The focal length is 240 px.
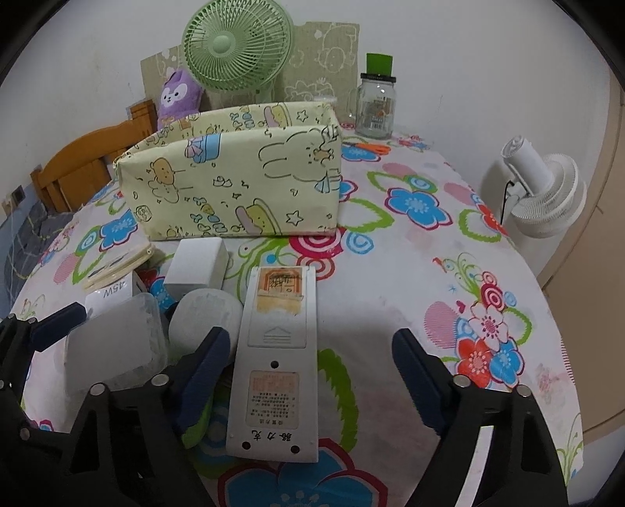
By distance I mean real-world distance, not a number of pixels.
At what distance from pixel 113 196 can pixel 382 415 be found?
0.50m

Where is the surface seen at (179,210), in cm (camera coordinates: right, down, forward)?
(-11.3, -4.9, 18.3)

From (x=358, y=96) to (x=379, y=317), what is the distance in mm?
443

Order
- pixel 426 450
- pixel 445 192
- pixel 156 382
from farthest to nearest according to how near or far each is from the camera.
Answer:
pixel 445 192 > pixel 426 450 > pixel 156 382

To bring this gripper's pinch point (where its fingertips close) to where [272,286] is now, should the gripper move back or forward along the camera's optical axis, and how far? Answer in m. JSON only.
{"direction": "forward", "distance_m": 0.020}

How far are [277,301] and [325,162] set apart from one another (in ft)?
0.33

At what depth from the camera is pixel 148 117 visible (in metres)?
0.46

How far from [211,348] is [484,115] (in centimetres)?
78.9

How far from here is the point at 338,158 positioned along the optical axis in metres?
0.16

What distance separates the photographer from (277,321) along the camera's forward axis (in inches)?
5.20

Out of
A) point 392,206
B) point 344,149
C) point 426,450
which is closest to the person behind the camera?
point 426,450

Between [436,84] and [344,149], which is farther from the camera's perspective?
[436,84]

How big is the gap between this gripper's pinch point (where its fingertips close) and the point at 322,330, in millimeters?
23

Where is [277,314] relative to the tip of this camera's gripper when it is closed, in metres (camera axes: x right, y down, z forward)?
(-0.020, -0.010, 0.006)

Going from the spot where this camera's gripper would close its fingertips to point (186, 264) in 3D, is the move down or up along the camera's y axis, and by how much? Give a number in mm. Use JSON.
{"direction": "up", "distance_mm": 39}

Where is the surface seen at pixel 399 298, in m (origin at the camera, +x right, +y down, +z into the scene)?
(0.064, 0.023, 0.165)

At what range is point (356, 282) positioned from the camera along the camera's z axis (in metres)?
0.18

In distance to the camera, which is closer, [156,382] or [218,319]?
[156,382]

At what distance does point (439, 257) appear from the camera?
7.59 inches

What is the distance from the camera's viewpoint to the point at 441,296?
16.4 centimetres

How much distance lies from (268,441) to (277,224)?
0.517 ft

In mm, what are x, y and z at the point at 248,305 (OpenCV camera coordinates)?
(-37, 23, 139)

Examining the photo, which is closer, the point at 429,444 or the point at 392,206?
the point at 429,444

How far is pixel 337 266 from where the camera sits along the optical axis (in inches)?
7.40

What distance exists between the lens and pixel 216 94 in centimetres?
47.3

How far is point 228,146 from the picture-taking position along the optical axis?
14.2cm
